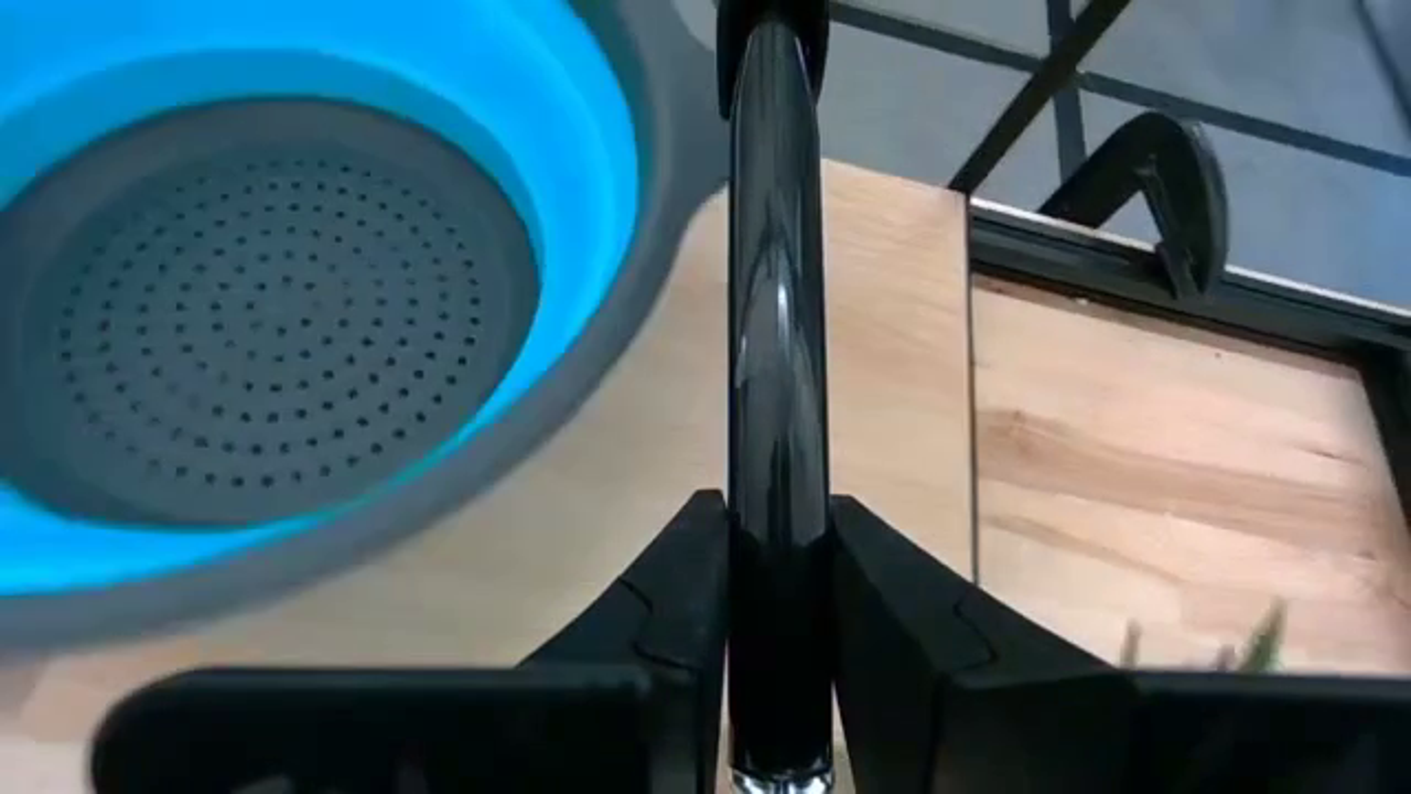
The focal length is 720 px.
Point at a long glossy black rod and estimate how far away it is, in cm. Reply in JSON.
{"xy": [781, 676], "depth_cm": 8.7}
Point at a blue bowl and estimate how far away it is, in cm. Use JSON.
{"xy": [561, 87], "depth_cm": 18.9}
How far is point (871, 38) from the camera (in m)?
1.671
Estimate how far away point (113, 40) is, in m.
0.186
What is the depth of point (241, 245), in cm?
20.0
